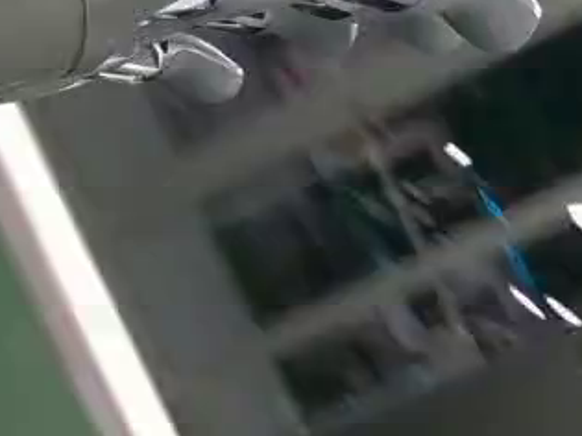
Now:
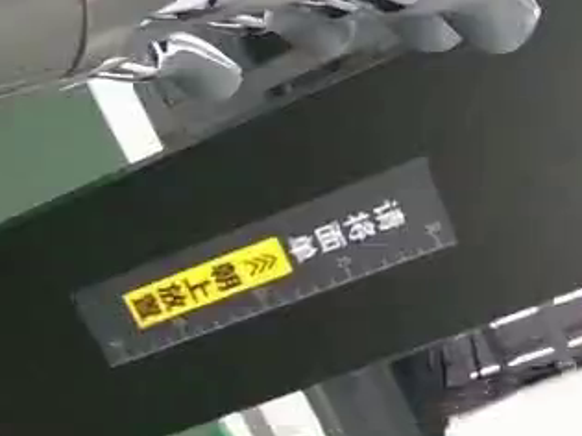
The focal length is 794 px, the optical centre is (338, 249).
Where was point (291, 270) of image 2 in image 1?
out of view
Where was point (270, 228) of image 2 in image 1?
out of view
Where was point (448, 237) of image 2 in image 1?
out of view
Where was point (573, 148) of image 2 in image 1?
out of view
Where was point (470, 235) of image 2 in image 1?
out of view
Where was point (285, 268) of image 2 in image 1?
out of view
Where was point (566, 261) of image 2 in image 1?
out of view
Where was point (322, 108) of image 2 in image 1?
out of view
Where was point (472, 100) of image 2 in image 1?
out of view
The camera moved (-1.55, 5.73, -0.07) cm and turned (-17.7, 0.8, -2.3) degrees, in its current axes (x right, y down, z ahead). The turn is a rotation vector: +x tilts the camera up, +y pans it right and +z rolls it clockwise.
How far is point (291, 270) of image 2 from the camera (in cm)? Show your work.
Same point in image 1: out of view, so can't triangulate
Depth ≈ 41.0 cm
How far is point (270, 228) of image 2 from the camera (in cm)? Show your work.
Same point in image 1: out of view, so can't triangulate
Depth ≈ 40.3 cm
